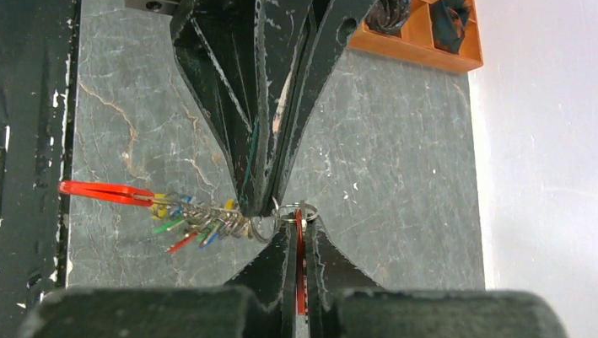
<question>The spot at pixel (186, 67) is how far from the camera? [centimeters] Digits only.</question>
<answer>15.5</answer>
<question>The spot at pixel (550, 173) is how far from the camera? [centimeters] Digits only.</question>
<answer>65.6</answer>
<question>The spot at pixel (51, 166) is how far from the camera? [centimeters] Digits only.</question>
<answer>31.6</answer>
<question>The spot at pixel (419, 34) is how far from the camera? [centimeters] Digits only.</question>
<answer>61.4</answer>
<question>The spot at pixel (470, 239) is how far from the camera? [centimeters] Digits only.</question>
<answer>69.3</answer>
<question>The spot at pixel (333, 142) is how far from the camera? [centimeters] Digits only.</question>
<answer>51.4</answer>
